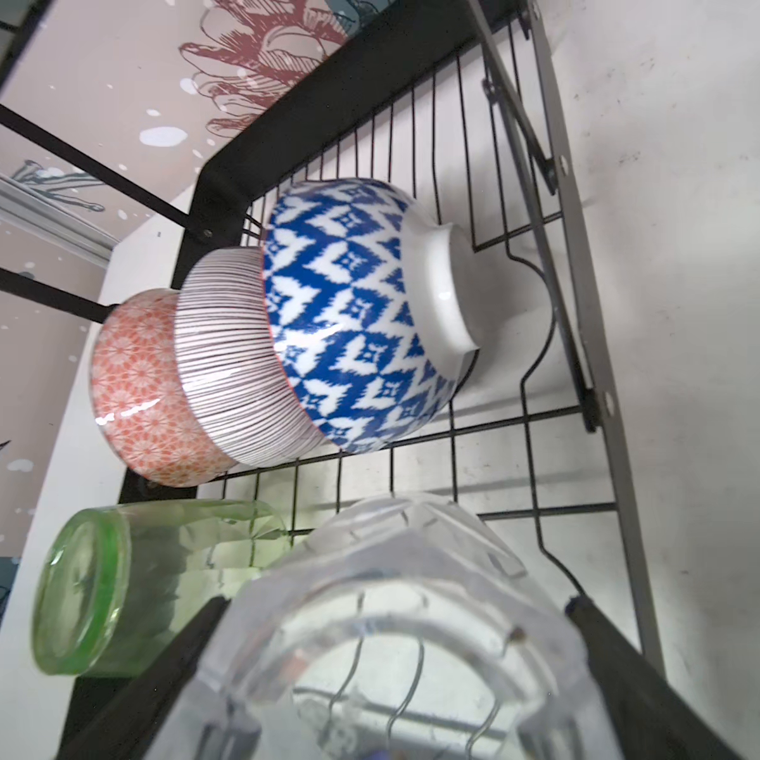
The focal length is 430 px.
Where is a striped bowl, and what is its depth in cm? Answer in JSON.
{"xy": [240, 394], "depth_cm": 18.5}
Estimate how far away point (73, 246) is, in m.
0.69
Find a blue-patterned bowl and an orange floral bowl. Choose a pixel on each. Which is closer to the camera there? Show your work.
Blue-patterned bowl: pixel (371, 339), depth: about 14.5 cm
Orange floral bowl: pixel (151, 429), depth: about 22.0 cm
Comparison: 14.5 < 22.0
Closer to the camera: blue-patterned bowl
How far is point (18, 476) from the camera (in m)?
0.60
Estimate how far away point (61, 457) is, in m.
0.56
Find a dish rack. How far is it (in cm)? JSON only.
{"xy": [430, 109], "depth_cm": 29.5}
